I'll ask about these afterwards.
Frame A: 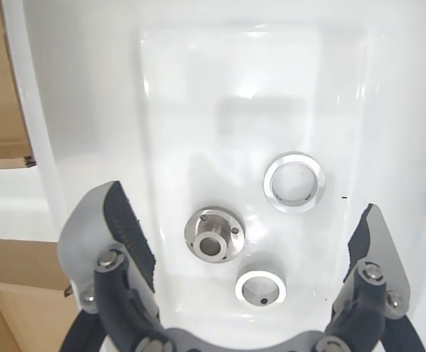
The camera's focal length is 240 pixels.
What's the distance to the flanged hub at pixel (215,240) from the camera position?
20 centimeters

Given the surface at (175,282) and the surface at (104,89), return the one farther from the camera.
the surface at (175,282)

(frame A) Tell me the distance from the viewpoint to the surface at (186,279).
25 centimeters

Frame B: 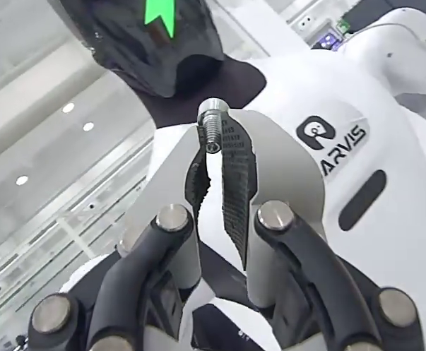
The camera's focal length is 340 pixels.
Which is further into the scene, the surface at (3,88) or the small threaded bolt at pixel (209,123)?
the surface at (3,88)

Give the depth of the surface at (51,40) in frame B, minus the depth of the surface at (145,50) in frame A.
437 centimeters

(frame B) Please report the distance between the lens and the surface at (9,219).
629 centimeters

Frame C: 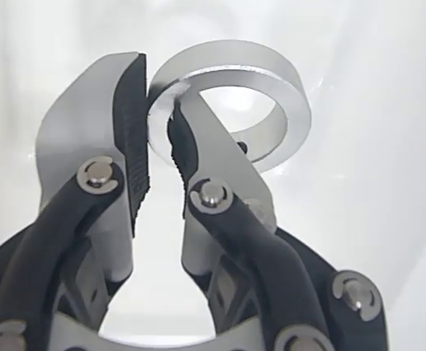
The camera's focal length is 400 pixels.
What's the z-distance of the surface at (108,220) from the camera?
9 centimeters

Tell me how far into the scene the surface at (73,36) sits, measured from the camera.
19 centimeters

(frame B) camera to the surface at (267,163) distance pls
10 centimeters

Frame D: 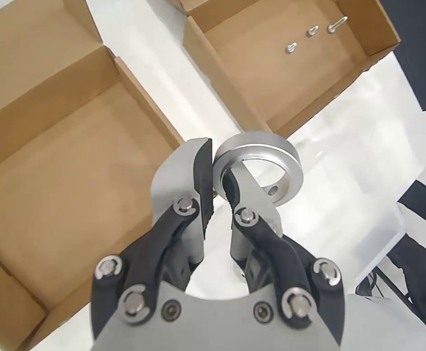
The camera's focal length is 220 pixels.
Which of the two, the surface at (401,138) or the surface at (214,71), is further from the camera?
the surface at (401,138)

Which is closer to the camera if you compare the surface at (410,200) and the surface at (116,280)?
the surface at (116,280)

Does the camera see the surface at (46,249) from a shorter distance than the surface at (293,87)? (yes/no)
yes

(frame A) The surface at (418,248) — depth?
19 centimeters

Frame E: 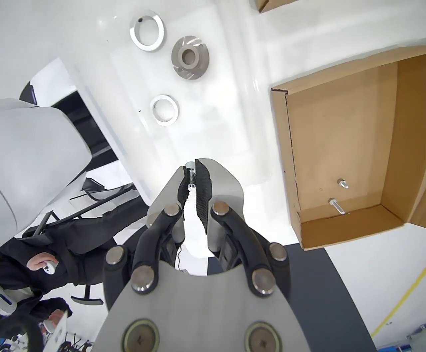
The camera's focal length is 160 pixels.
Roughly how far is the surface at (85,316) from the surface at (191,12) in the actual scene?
469 centimeters

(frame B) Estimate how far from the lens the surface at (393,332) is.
7 centimeters

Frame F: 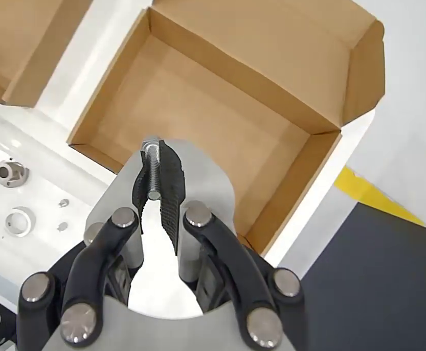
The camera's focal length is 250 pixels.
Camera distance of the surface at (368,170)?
127 centimeters

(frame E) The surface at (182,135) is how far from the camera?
30 centimeters

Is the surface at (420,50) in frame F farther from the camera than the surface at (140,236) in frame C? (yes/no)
yes

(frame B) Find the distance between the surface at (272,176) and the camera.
10 centimeters

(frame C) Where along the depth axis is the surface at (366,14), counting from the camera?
21 centimeters

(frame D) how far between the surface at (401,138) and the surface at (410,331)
37 centimeters

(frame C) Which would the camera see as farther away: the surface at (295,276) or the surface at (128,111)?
the surface at (128,111)

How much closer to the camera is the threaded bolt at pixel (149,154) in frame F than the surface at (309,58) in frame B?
25 centimeters

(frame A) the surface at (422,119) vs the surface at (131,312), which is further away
the surface at (422,119)

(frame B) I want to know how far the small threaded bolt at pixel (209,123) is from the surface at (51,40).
528 centimeters

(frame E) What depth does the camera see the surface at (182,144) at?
31 centimeters

